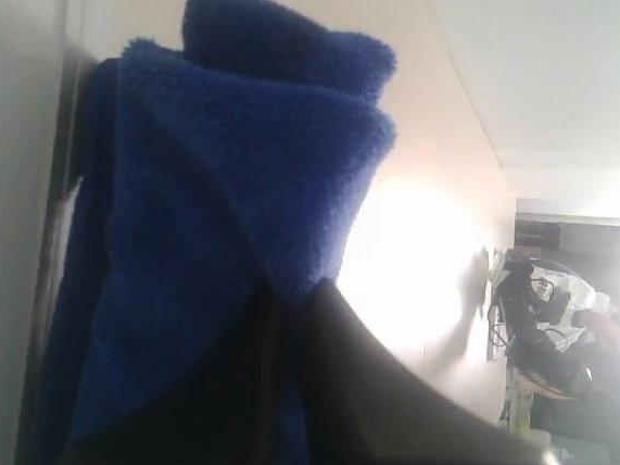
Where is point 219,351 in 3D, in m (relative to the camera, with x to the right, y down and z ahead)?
(-0.014, 0.018, 0.084)

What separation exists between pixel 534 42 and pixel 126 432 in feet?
2.224

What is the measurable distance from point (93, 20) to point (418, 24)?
43.0 centimetres

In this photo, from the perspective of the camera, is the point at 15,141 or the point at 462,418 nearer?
the point at 462,418

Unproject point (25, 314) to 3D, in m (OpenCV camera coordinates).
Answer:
(-0.077, 0.022, 0.146)

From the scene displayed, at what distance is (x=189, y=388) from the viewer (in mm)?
72

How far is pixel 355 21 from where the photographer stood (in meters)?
0.368

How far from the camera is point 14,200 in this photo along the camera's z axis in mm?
140

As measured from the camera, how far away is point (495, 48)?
0.645 metres

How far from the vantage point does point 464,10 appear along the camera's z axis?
564 mm

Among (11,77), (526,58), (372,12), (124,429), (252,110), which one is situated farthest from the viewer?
(526,58)

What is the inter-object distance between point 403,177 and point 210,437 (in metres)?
0.459

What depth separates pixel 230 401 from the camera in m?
0.069

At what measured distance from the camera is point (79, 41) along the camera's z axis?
15.6 cm

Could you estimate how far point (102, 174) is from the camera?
0.156 m

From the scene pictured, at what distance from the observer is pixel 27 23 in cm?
14.0

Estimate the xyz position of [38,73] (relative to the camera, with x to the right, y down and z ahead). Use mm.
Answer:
(-75, -44, 144)

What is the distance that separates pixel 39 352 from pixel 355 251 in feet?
0.863

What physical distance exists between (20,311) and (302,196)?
90mm

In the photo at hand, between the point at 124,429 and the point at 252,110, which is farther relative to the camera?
the point at 252,110

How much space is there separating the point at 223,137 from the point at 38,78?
7.4cm

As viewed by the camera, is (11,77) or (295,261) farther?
(11,77)

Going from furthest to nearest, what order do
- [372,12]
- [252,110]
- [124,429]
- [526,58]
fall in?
[526,58]
[372,12]
[252,110]
[124,429]
